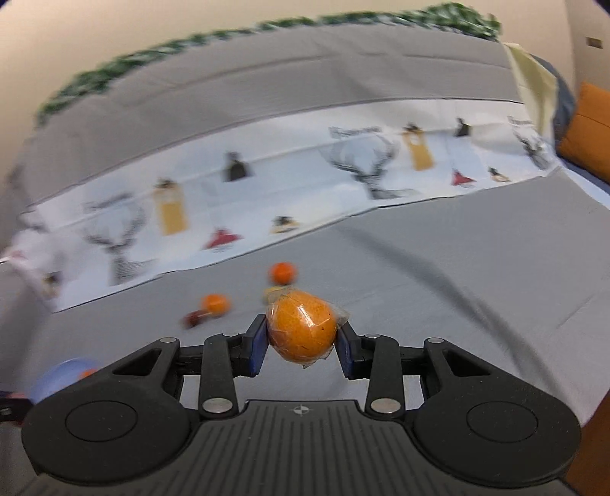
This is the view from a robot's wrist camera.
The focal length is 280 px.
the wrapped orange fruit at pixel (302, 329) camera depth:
122 millimetres
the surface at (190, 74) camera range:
523 millimetres
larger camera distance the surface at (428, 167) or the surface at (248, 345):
the surface at (428, 167)
